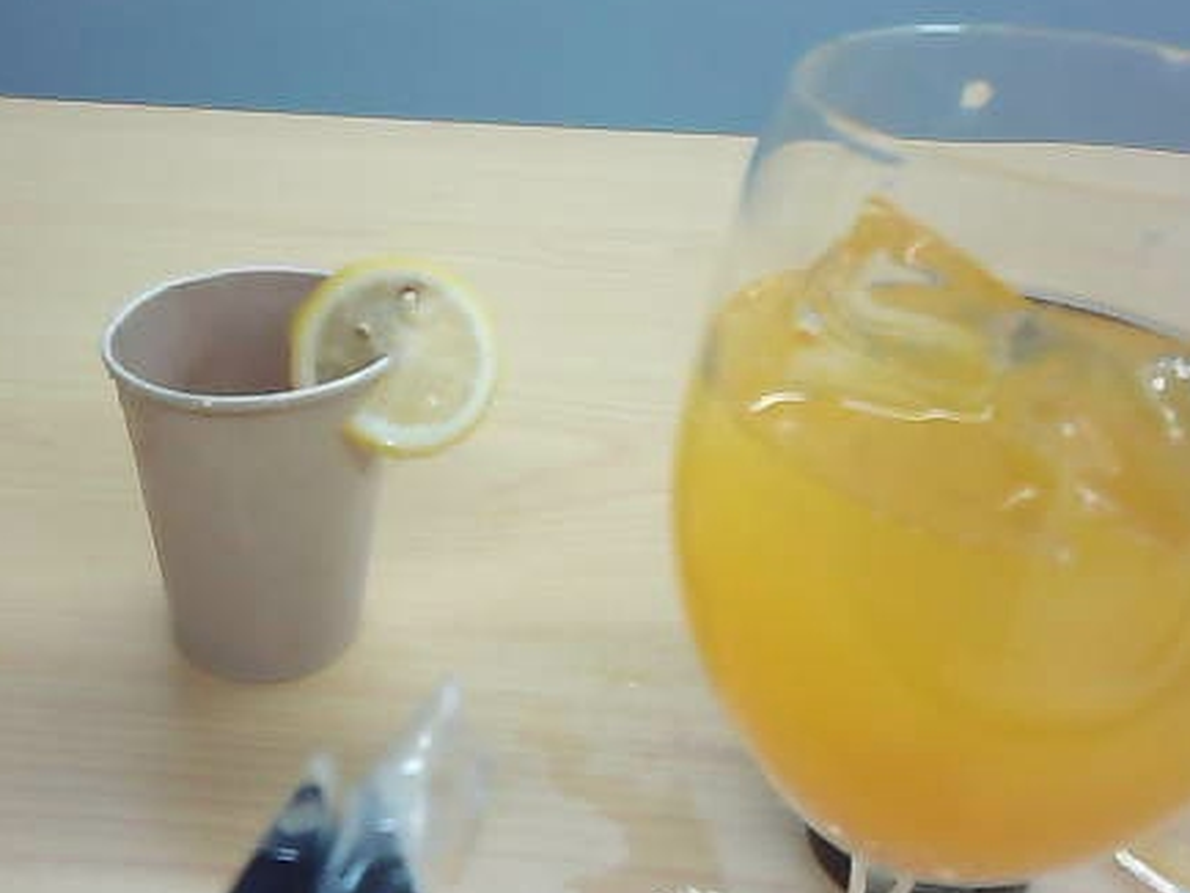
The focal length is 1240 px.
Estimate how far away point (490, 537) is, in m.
0.394
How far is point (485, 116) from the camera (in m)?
0.780
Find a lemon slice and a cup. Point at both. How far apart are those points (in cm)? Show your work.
Lemon slice: at (397, 309), depth ~ 30.7 cm
Cup: at (256, 487), depth ~ 29.6 cm
Gap across the image ~ 5.4 cm
Depth gap = 30.7 - 29.6 = 1.1 cm
Total distance = sqrt(gap across the image**2 + depth gap**2) = sqrt(5.4**2 + 1.1**2) = 5.5 cm
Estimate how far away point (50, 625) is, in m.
0.352
